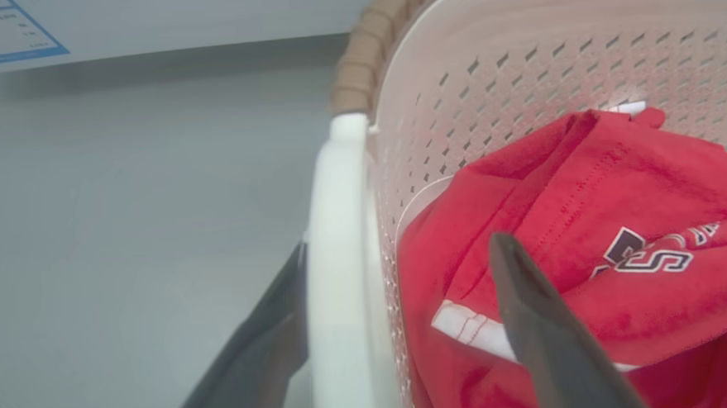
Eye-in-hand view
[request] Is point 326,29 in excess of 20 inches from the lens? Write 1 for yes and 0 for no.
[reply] 0
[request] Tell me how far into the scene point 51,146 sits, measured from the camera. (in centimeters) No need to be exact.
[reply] Looks like 26 centimeters.
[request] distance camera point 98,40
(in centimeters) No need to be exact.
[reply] Maybe 23 centimeters.
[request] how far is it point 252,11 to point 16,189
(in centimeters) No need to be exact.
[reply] I get 17 centimeters.
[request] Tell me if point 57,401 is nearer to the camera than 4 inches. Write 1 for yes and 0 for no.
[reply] 0
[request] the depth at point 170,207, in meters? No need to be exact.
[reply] I'd estimate 0.25 meters.
